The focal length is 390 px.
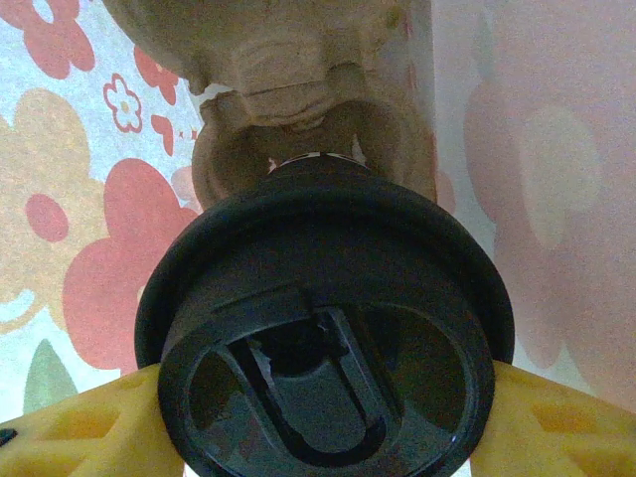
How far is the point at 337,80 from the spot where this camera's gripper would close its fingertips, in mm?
103

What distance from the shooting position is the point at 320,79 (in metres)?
0.14

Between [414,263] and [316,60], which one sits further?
[316,60]

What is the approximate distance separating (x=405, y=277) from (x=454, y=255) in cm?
2.0

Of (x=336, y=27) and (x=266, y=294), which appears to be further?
(x=336, y=27)

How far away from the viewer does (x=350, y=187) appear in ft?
0.25

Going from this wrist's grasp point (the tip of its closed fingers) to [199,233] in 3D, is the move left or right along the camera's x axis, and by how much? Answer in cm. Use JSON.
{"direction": "left", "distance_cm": 2.6}

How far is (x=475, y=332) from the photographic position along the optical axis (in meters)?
0.07

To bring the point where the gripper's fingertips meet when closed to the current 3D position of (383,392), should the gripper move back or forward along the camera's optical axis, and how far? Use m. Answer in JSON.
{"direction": "back", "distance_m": 0.018}

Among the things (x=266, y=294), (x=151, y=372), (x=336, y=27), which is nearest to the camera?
(x=266, y=294)

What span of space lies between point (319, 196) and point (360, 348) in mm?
30

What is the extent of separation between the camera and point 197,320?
70 mm

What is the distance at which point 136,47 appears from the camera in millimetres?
135

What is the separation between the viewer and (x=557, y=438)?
6.0cm

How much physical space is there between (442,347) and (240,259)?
1.66 inches

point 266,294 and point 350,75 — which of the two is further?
point 350,75

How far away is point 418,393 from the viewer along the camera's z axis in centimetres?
7.8

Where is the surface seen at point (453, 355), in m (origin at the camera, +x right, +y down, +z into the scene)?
(0.026, 0.022, 0.073)

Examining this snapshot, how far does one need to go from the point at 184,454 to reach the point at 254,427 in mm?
17

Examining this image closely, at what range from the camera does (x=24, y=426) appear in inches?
2.59

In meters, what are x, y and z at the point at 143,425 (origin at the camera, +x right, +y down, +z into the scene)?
(-0.034, 0.036, 0.074)

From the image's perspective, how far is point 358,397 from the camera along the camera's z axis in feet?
0.25

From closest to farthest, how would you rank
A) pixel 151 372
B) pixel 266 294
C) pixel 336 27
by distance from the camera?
pixel 266 294, pixel 151 372, pixel 336 27

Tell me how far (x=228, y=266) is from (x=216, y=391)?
25mm

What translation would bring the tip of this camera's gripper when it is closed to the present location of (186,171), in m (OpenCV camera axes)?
(-0.057, -0.064, 0.070)

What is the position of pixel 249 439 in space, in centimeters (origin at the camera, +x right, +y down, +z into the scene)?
(-1.5, 4.3, 8.2)
